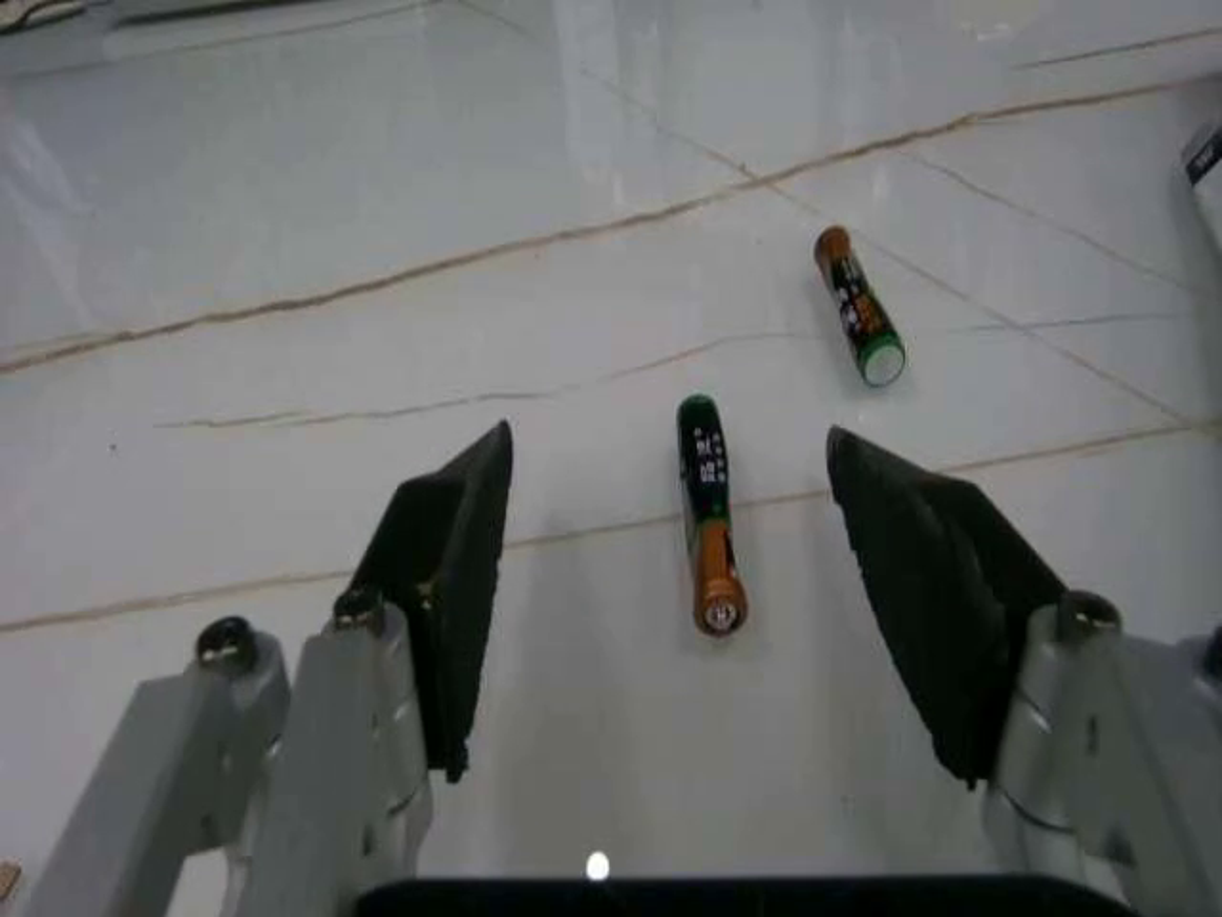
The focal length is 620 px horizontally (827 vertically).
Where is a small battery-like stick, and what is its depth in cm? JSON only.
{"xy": [867, 325], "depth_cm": 14.2}
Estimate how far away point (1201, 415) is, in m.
0.127
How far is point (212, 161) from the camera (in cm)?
29.8
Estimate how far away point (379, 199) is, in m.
0.244
